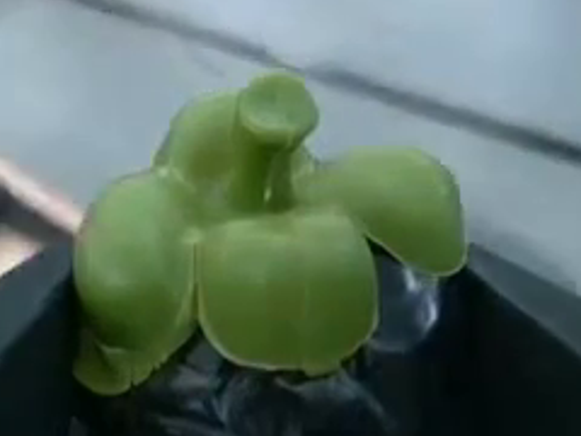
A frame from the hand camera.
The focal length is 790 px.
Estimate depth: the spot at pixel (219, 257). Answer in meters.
0.091
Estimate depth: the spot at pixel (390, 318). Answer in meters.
0.095
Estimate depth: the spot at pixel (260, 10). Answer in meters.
2.609
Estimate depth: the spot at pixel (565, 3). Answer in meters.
2.487
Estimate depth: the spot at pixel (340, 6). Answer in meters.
2.592
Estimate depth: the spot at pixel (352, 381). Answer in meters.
0.093
